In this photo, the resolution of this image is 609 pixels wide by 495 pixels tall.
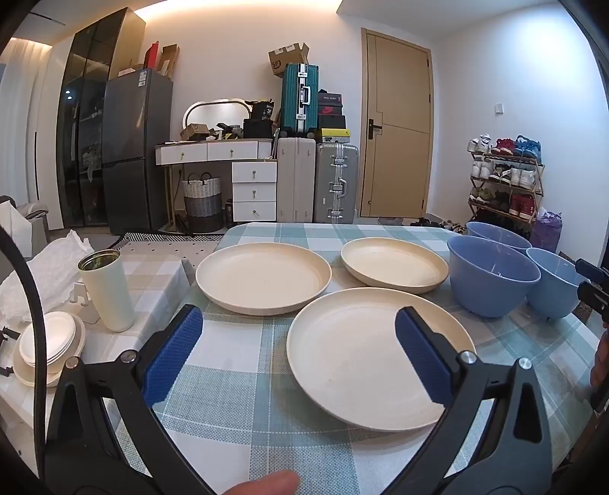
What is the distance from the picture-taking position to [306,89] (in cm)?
180.6

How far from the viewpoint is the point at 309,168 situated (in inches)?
79.04

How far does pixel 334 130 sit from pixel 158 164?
1.737 m

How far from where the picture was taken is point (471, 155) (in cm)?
204.0

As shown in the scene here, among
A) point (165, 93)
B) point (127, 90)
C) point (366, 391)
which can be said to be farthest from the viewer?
point (165, 93)

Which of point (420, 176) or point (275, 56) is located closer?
point (275, 56)

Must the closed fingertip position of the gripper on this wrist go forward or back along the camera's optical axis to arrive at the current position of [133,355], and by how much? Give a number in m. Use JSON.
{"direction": "back", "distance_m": 0.069}

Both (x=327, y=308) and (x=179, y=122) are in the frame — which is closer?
(x=327, y=308)

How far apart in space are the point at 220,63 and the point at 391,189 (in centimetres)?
257.7

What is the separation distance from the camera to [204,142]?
6.179 ft

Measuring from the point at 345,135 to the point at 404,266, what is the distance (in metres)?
1.916

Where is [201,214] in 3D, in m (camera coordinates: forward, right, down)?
(2.115, -0.941, -0.244)

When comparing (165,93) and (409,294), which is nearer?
(409,294)

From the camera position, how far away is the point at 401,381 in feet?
0.677

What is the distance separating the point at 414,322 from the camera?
8.8cm

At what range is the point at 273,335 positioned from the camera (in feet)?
0.946

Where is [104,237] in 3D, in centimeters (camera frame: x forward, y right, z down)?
(198.6, -222.5, -2.3)

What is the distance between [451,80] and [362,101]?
1.388 m

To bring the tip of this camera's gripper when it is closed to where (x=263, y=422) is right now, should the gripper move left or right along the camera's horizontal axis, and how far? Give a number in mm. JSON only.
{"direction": "left", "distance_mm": 33}

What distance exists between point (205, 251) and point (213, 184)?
27.17 inches

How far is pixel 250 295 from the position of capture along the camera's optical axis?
0.357 m

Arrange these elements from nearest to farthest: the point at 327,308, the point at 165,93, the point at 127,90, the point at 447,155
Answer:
the point at 327,308 → the point at 127,90 → the point at 165,93 → the point at 447,155

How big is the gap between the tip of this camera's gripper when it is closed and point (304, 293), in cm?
24.4

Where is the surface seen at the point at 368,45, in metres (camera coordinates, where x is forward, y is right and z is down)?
(2.041, 0.870, -2.406)

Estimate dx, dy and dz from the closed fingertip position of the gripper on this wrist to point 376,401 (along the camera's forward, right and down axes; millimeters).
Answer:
(55, 80, 130)

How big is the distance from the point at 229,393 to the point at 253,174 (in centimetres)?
198.6

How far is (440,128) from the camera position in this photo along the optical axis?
8.250 ft
